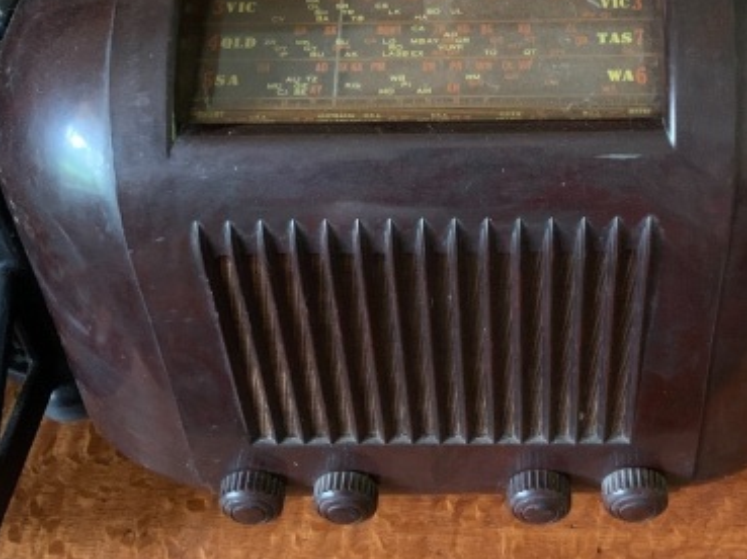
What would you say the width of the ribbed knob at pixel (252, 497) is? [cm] Somewhere near 2.7 cm.
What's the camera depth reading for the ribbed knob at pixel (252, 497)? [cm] 75.6 cm or so.
